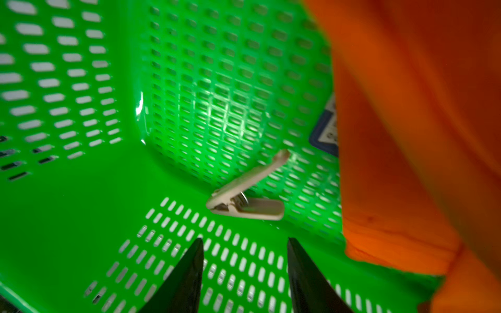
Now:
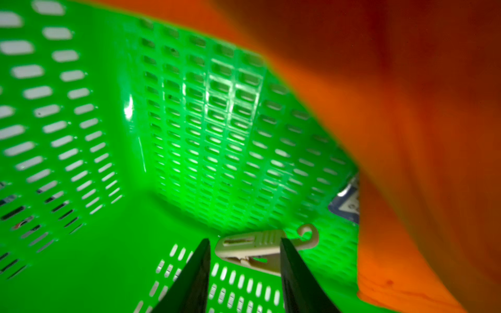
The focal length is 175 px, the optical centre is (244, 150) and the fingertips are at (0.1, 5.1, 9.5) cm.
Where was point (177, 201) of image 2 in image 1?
[172, 151]
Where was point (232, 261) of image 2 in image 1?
[221, 212]
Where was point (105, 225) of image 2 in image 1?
[102, 163]
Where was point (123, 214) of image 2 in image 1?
[120, 159]
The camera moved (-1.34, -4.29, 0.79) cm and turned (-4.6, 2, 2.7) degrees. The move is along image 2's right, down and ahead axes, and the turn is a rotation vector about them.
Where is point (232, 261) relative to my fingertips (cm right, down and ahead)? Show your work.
In image 1: (221, 212)
Lens distortion: small
Without the rotation = (221, 212) rotated by (4.6, -2, -2.7) degrees = (218, 198)
Disparity in y = 198 - 261 = -63 px
Pixels from centre = 198 - 150 = 48 px
Depth = (focal length × move down - pixels from centre × move ahead) / disparity = (175 × (-4.29) - 48 × 0.79) / (-63) = (-750.75 - 37.92) / (-63) = -788.67 / (-63) = 12.5 cm
Right of the camera ≈ -0.9 cm
Down from the camera ≈ 7.4 cm
Offset = (right, down, depth) - fingertips = (-0.9, 7.4, 12.5) - (0.1, 5.1, 9.5) = (-1.0, 2.3, 3.0) cm
Between the fingers? no
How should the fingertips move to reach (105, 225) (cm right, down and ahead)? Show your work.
In image 1: (102, 163)
Lens distortion: small
Without the rotation = (102, 163) rotated by (4.6, -2, -2.7) degrees = (93, 156)
Disparity in y = 156 - 225 = -69 px
Pixels from centre = 156 - 150 = 6 px
Depth = (focal length × move down - pixels from centre × move ahead) / disparity = (175 × (-4.29) - 6 × 0.79) / (-69) = (-750.75 - 4.74) / (-69) = -755.49 / (-69) = 10.9 cm
Right of the camera ≈ -8.7 cm
Down from the camera ≈ 4.4 cm
Offset = (right, down, depth) - fingertips = (-8.7, 4.4, 10.9) - (0.1, 5.1, 9.5) = (-8.8, -0.7, 1.4) cm
Between the fingers? no
